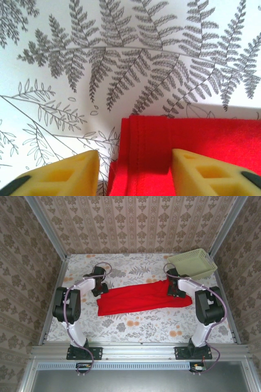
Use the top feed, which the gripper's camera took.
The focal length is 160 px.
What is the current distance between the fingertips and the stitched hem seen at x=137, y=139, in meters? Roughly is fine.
0.01 m
